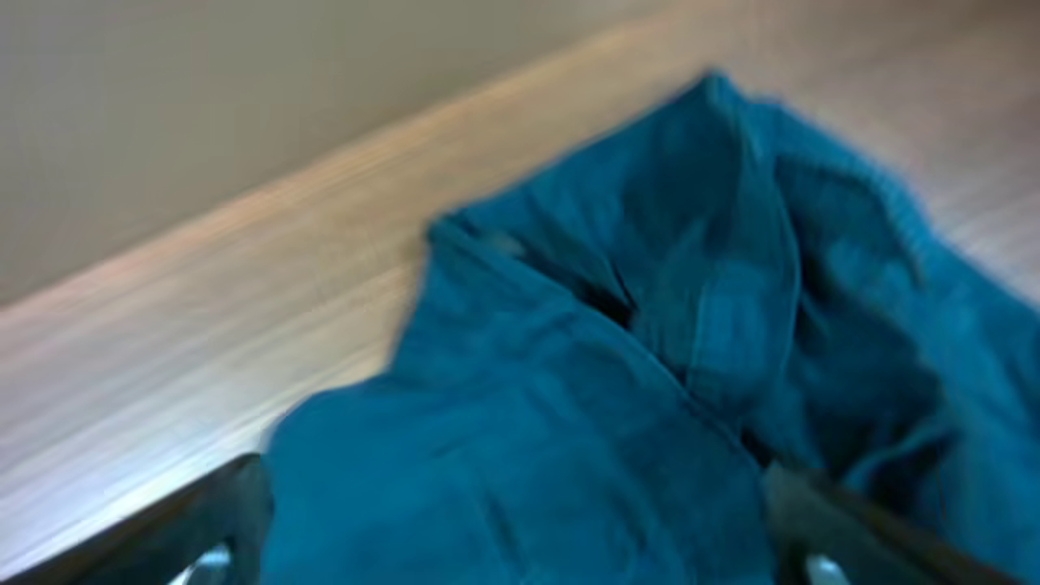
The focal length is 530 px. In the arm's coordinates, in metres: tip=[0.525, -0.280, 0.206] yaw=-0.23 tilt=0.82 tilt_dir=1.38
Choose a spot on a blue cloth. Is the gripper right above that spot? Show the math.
Blue cloth: at (587, 301)
Where the gripper would land: (531, 487)
Error right in the image ≈ 0.033 m
Error up in the image ≈ 0.102 m
Image right, in the arm's axes = (cos(yaw), sin(yaw)) = (cos(-0.23), sin(-0.23)) = (0.974, -0.228)
Image up, in the arm's axes = (-sin(yaw), cos(yaw)) = (0.228, 0.974)
Move = error right × image right + error up × image up = 0.033 × (0.974, -0.228) + 0.102 × (0.228, 0.974) = (0.055, 0.092) m
New position = tip + move = (0.525, -0.280) + (0.055, 0.092) = (0.580, -0.188) m
Distance to move = √(0.055² + 0.092²) = 0.107 m
Lined up (within 0.02 m)? 0.107 ≥ 0.02, so no
